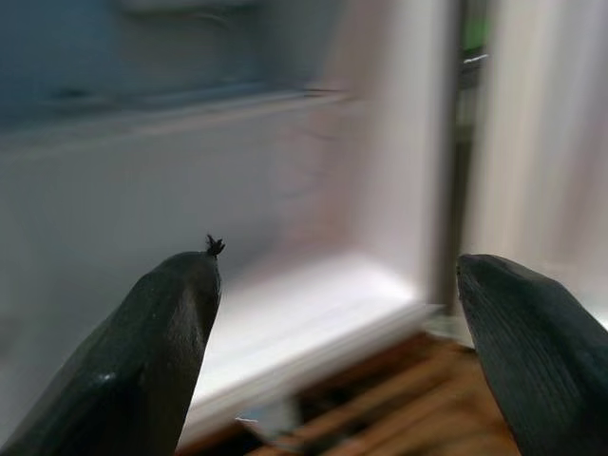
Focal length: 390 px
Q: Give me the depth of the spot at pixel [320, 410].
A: 33.5 cm
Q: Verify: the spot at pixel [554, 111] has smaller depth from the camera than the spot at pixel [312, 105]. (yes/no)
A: Yes
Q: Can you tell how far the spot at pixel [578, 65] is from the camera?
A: 20.1 cm
